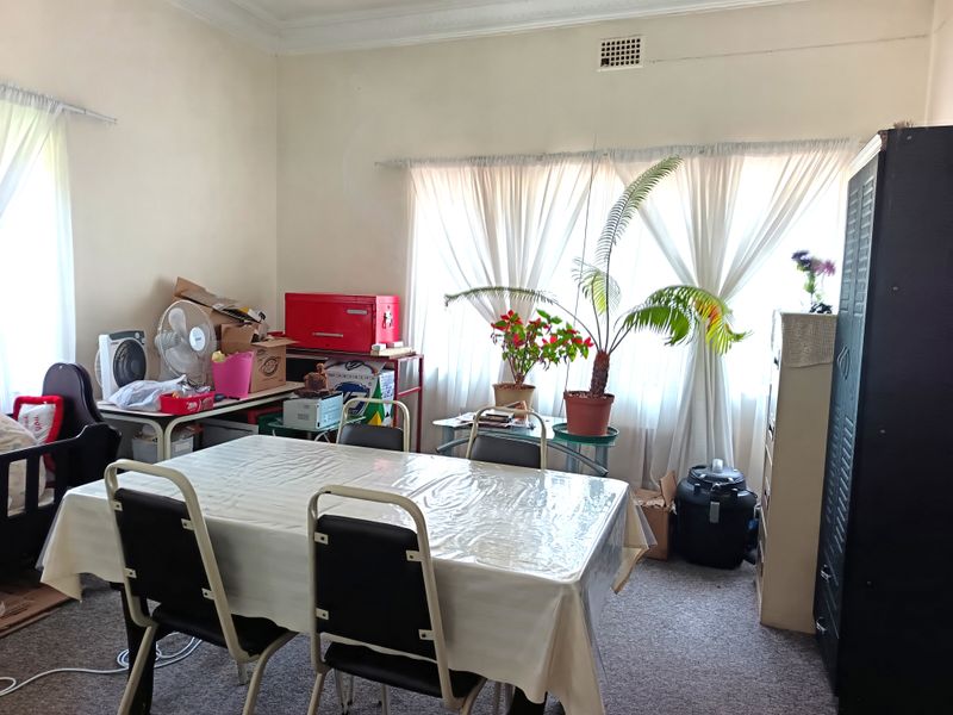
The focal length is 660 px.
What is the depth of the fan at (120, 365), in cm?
380.3
